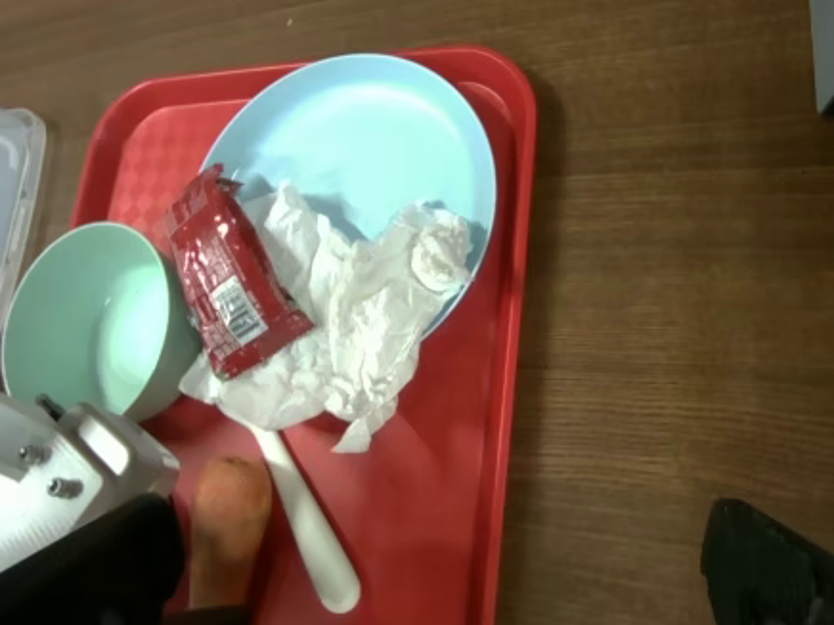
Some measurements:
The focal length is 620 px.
Out of the pale blue plate and the red wrapper, which is closer in?
[a] the pale blue plate
[b] the red wrapper
[b]
Any idea how wide the red wrapper is?
[a] 0.074 m
[b] 0.046 m
[b]
From the camera, how far is the red tray?
[a] 0.578 m
[b] 0.303 m
[c] 0.158 m
[d] 0.083 m
[b]
